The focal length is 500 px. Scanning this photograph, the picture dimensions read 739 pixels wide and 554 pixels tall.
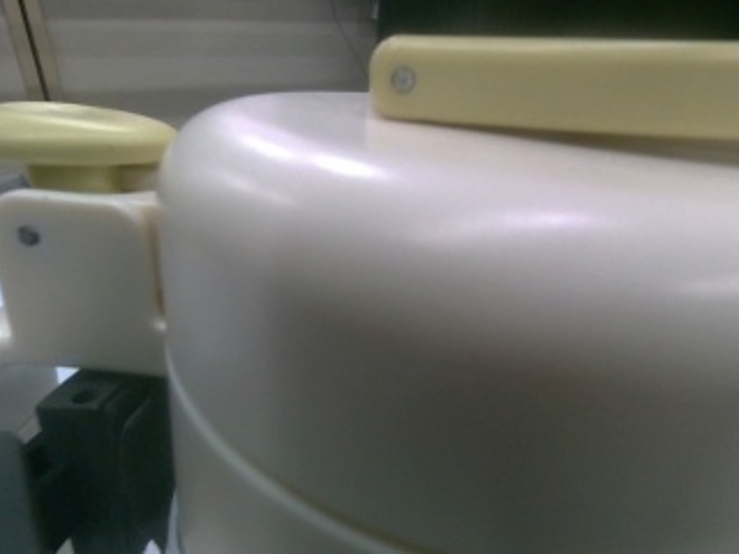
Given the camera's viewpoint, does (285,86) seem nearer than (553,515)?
No

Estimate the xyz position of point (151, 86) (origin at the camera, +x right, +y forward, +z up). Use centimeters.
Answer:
(-52.6, 124.8, 46.3)

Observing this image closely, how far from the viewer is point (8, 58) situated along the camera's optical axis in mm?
1081

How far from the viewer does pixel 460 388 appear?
0.143 ft

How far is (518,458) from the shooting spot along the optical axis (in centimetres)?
4.4

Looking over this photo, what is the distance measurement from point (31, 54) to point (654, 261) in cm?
137.0

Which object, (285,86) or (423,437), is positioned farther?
(285,86)

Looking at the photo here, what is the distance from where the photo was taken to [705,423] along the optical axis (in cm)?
4.0

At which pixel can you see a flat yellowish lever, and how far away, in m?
(633,81), 0.052 m

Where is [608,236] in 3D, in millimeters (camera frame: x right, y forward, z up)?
(21, 42, 3)

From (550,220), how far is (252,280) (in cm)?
2.8

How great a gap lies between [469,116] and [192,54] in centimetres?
137.7

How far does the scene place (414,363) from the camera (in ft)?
0.14

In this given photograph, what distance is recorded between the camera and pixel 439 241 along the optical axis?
0.141ft

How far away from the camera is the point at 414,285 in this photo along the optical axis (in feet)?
0.14

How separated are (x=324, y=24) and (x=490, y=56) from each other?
1.48 meters

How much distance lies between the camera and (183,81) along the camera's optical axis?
1278 mm

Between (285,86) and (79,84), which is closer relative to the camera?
(79,84)

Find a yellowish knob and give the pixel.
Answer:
(63,132)
